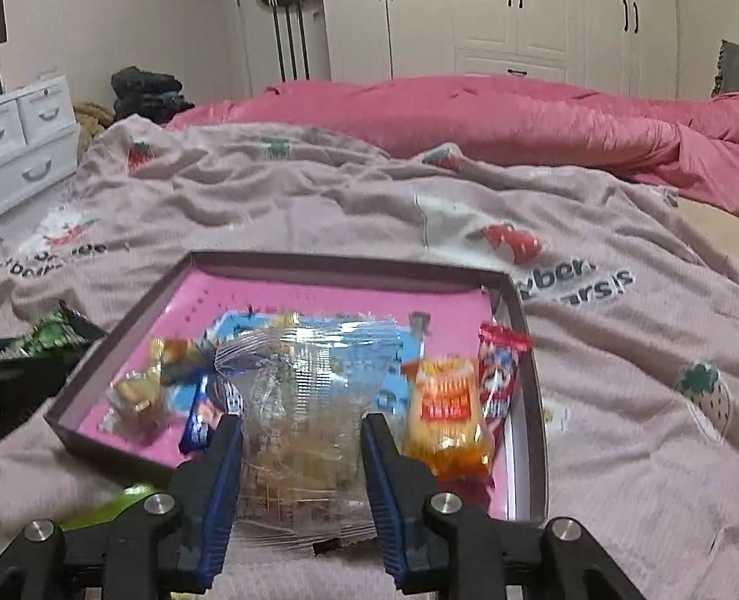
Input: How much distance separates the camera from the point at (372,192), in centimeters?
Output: ~47.9 cm.
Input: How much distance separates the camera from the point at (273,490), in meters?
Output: ~0.114 m.
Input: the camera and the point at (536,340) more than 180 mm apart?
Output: Yes.
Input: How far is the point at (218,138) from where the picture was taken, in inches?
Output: ~25.1 in.
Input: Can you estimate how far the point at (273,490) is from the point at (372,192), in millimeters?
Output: ~412 mm.
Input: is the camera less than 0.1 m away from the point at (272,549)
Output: No.
